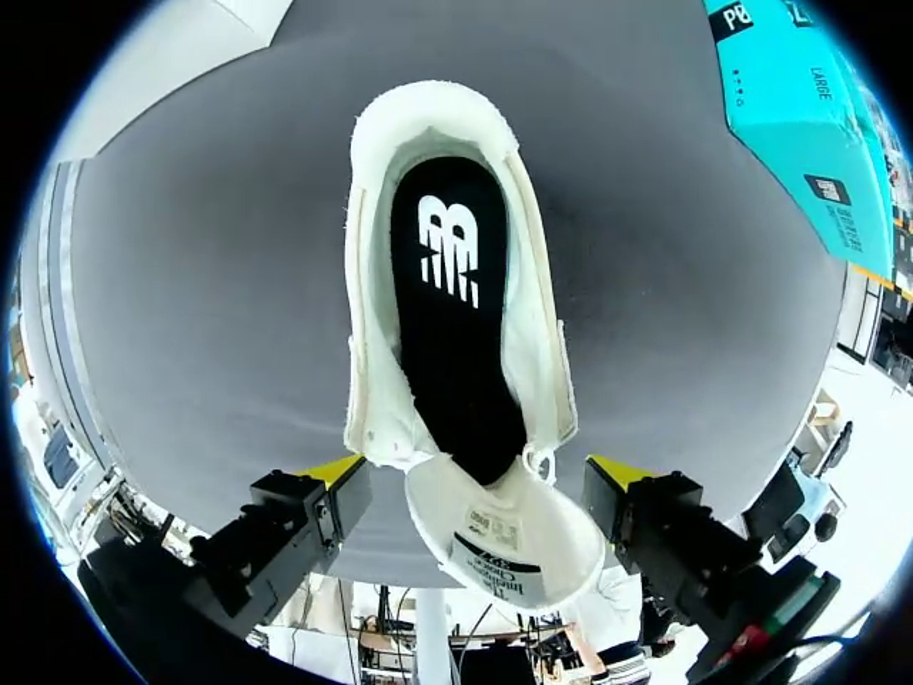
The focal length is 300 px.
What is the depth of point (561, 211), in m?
0.177
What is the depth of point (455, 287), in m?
0.153
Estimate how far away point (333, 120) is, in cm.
13.4
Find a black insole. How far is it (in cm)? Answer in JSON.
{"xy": [457, 316], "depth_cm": 16.0}
